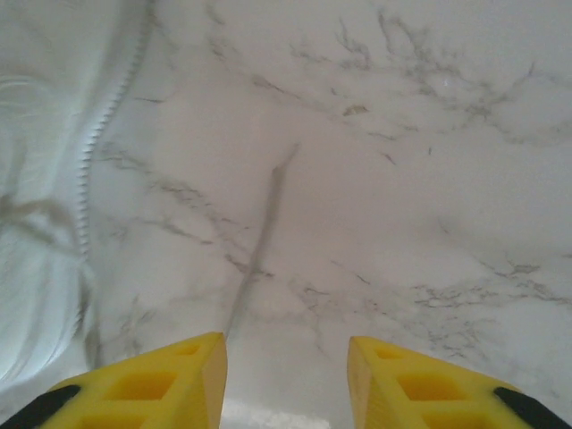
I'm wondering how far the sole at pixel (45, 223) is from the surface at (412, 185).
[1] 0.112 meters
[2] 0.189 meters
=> 2
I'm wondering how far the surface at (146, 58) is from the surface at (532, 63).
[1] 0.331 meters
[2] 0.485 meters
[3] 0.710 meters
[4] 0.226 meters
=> 4
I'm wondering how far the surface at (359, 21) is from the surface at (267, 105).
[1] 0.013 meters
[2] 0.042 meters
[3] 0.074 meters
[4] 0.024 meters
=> 3
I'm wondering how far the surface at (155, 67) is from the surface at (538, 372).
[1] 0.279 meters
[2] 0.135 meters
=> 1
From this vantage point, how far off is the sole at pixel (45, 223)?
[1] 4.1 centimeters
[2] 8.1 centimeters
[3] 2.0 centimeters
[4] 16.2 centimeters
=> 4
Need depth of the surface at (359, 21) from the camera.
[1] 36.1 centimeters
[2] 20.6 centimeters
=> 2
